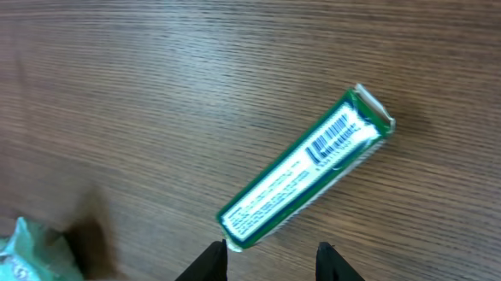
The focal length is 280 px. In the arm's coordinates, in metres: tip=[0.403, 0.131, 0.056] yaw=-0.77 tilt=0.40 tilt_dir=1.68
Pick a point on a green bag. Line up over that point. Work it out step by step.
Green bag: at (40, 276)
Where the gripper would land: (294, 216)
Gap right in the picture ≈ -0.189 m
Gap up in the picture ≈ -0.073 m
Picture right, in the arm's axes = (cos(yaw), sin(yaw)) = (cos(-0.77), sin(-0.77)) = (0.718, -0.696)
Picture up, in the arm's axes = (-sin(yaw), cos(yaw)) = (0.696, 0.718)
Move = gap right × picture right + gap up × picture up = -0.189 × (0.718, -0.696) + (-0.073) × (0.696, 0.718) = (-0.187, 0.079) m
New position = tip + move = (0.403, 0.131) + (-0.187, 0.079) = (0.216, 0.210) m
Distance to move = √((-0.187)² + 0.079²) = 0.203 m
Lined up before the move (within 0.02 m)? 0.203 ≥ 0.02, so no
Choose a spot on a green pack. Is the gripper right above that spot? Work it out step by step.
Green pack: at (350, 131)
Where the gripper would land: (294, 216)
Gap right in the picture ≈ 0.024 m
Gap up in the picture ≈ 0.040 m
Picture right, in the arm's axes = (cos(yaw), sin(yaw)) = (cos(-0.77), sin(-0.77)) = (0.718, -0.696)
Picture up, in the arm's axes = (-sin(yaw), cos(yaw)) = (0.696, 0.718)
Move = gap right × picture right + gap up × picture up = 0.024 × (0.718, -0.696) + 0.040 × (0.696, 0.718) = (0.045, 0.012) m
New position = tip + move = (0.403, 0.131) + (0.045, 0.012) = (0.448, 0.143) m
Distance to move = √(0.045² + 0.012²) = 0.047 m
Lined up (within 0.02 m)? 0.047 ≥ 0.02, so no
